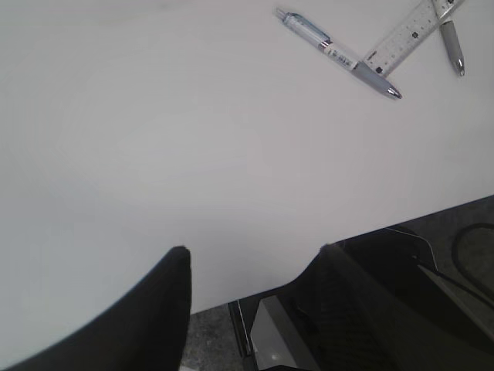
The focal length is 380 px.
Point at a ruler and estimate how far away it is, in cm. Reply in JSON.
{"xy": [384, 57], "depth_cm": 38.1}
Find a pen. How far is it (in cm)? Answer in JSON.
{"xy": [294, 21], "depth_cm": 36.8}
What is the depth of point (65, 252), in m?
0.340
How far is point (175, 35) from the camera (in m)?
0.363
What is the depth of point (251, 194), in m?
0.361
